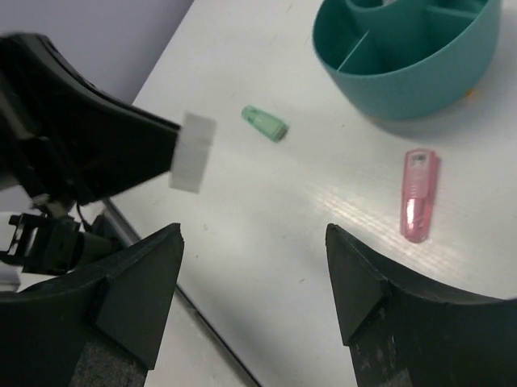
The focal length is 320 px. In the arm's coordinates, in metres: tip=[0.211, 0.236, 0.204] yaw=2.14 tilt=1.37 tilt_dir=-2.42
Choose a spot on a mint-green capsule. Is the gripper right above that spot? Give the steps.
Mint-green capsule: at (271, 126)
Spot straight below the gripper: (377, 285)
Gap right in the picture ≈ -0.099 m
Gap up in the picture ≈ 0.203 m
Picture right, in the arm's axes = (cos(yaw), sin(yaw)) = (cos(2.14), sin(2.14)) = (-0.539, 0.842)
Picture up, in the arm's axes = (-sin(yaw), cos(yaw)) = (-0.842, -0.539)
Move = gap right · picture right + gap up · picture up = -0.099 · (-0.539, 0.842) + 0.203 · (-0.842, -0.539) = (-0.118, -0.193) m
New position = tip + move = (0.211, 0.236) + (-0.118, -0.193) = (0.093, 0.043) m
Distance to move = √((-0.118)² + (-0.193)²) = 0.226 m
Lined up (within 0.02 m)? 0.226 ≥ 0.02, so no
